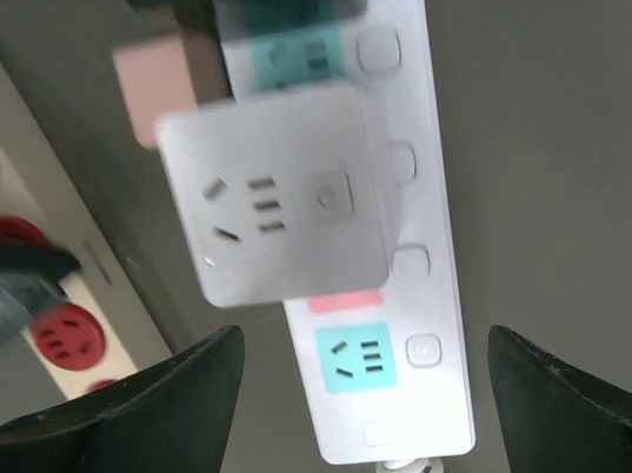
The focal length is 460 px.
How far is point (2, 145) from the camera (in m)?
0.196
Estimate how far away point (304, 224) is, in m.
0.133
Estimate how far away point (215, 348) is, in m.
0.120
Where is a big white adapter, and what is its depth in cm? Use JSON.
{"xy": [280, 178], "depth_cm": 12.9}
